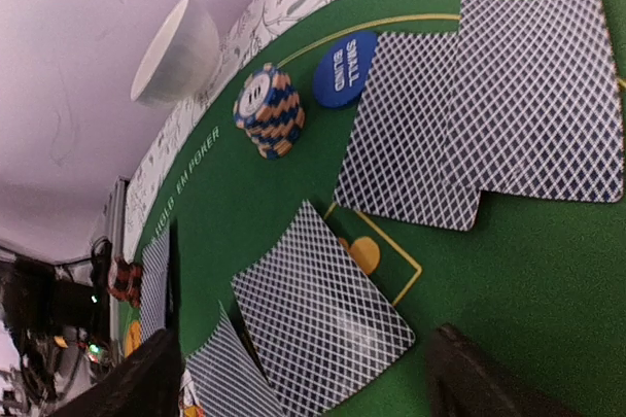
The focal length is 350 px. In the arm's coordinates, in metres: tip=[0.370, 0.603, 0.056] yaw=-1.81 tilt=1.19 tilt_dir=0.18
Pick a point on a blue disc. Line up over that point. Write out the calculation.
Blue disc: at (342, 72)
Where the gripper would land: (370, 348)
Gap right in the image ≈ 0.005 m, ignoring height (the point only appears left of the landing spot because of the viewpoint)
Gap up in the image ≈ 0.132 m
Image right, in the arm's axes = (cos(yaw), sin(yaw)) = (cos(-1.81), sin(-1.81)) = (-0.237, -0.972)
Image up, in the arm's axes = (-sin(yaw), cos(yaw)) = (0.972, -0.237)
Move = gap right × image right + gap up × image up = 0.005 × (-0.237, -0.972) + 0.132 × (0.972, -0.237) = (0.127, -0.036) m
New position = tip + move = (0.370, 0.603) + (0.127, -0.036) = (0.497, 0.567) m
Distance to move = √(0.127² + (-0.036)²) = 0.132 m
Lined up to begin with (within 0.02 m)? 0.132 ≥ 0.02, so no
